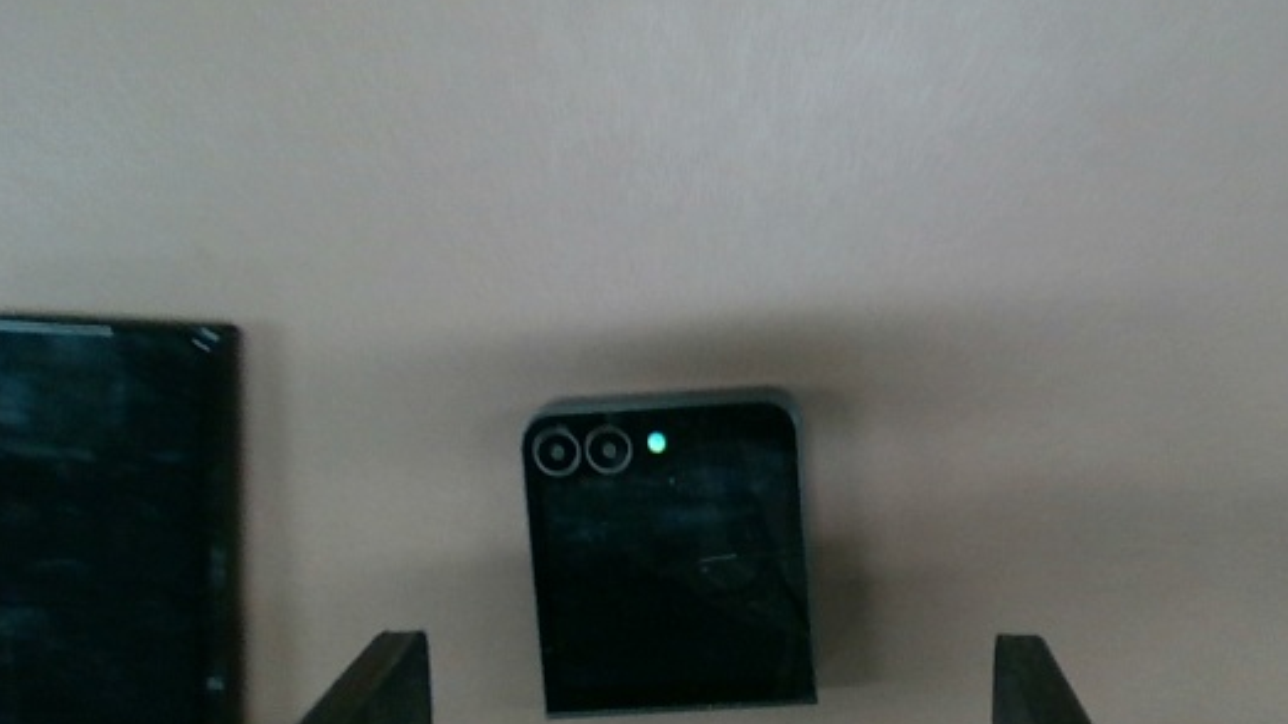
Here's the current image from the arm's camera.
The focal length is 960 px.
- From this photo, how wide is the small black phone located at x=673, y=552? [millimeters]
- 68 millimeters
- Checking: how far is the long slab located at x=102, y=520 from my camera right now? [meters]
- 0.250 meters
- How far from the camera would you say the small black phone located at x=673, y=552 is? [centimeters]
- 23.8 centimeters
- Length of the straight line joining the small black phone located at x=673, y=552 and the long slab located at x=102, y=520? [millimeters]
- 153 millimeters
